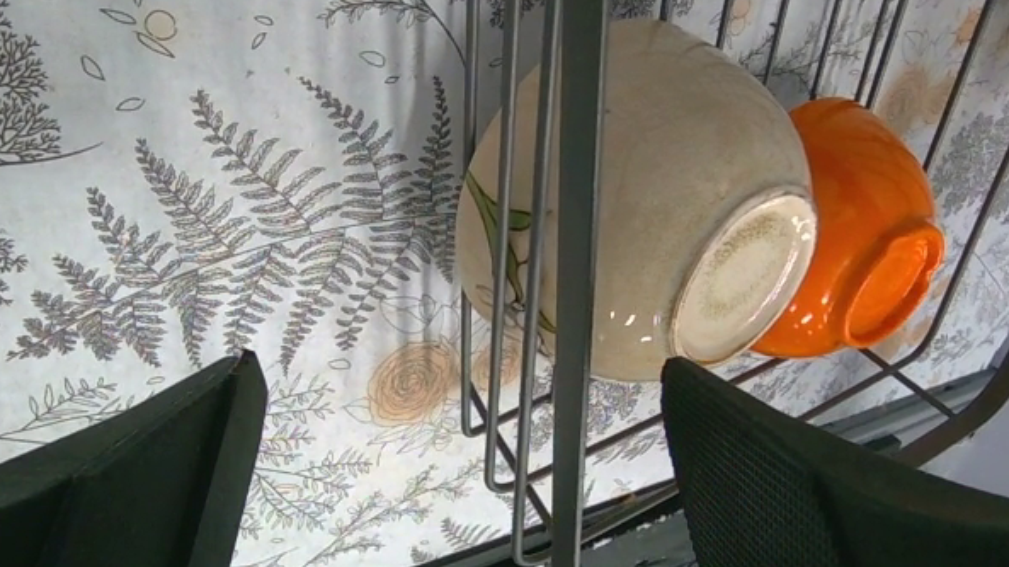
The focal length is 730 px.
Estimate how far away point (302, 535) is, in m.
0.298
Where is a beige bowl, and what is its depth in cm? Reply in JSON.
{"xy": [706, 208], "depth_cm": 18.8}
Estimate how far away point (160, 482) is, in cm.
10.0
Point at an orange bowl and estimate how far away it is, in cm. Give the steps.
Position in the image: (863, 290)
Opposite edges: (840, 348), (877, 117)
Span in pixels = √((877 - 840)² + (348 - 117)²) = 234 px
Actual span ≈ 9.3 cm
Depth = focal length · actual span / span in pixels = 730 · 9.3 / 234 = 29.0 cm
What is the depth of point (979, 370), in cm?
67.5
